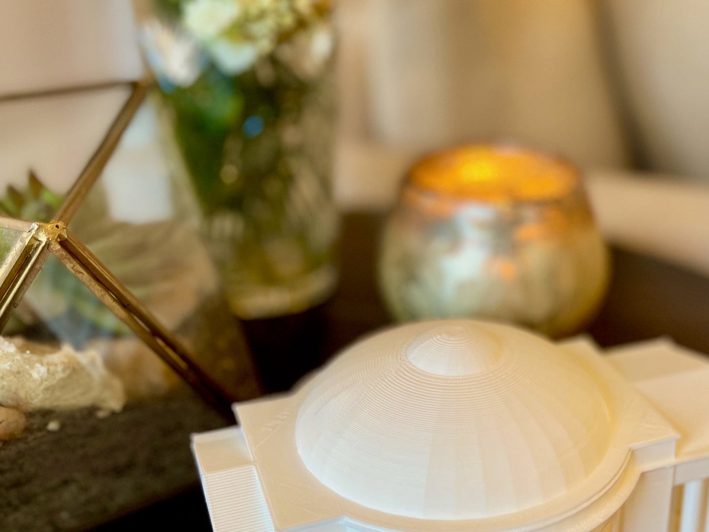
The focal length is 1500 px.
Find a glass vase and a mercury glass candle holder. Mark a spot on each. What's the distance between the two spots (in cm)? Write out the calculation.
Glass vase: pixel (256, 163), depth ≈ 66.8 cm
Mercury glass candle holder: pixel (495, 240), depth ≈ 62.4 cm
Offset across the image ≈ 11.2 cm
Depth offset = 66.8 − 62.4 = 4.4 cm
Distance = √(offset across the image² + depth offset²) = √(11.2² + 4.4²) = 12.0 cm
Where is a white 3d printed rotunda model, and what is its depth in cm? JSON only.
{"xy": [470, 518], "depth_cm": 46.8}
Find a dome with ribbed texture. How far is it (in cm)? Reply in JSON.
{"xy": [452, 420], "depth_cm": 48.0}
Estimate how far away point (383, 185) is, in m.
0.840
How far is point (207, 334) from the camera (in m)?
0.588
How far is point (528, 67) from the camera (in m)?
0.882
